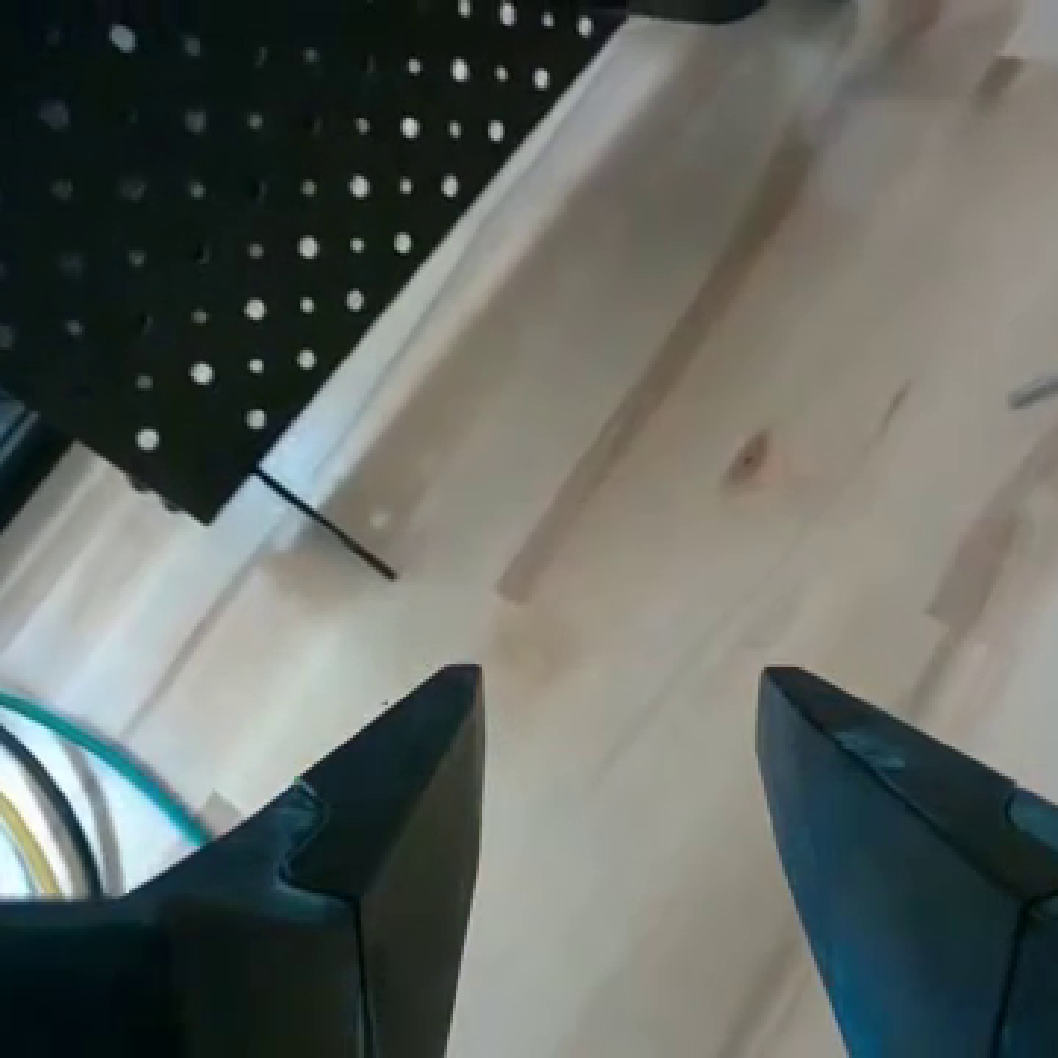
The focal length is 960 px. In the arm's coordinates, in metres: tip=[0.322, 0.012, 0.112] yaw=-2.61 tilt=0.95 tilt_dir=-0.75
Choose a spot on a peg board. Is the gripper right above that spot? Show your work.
Peg board: at (133, 189)
Spot straight below the gripper: (797, 898)
Offset right in the image ≈ -0.133 m
Offset up in the image ≈ 0.170 m
Image right, in the arm's axes = (cos(yaw), sin(yaw)) = (cos(-2.61), sin(-2.61)) = (-0.862, -0.507)
Image up, in the arm's axes = (-sin(yaw), cos(yaw)) = (0.507, -0.862)
Move = offset right × image right + offset up × image up = -0.133 × (-0.862, -0.507) + 0.170 × (0.507, -0.862) = (0.201, -0.079) m
New position = tip + move = (0.322, 0.012) + (0.201, -0.079) = (0.523, -0.067) m
Length of the move = √(0.201² + (-0.079)²) = 0.216 m
Lined up (within 0.02 m)? 0.216 ≥ 0.02, so no
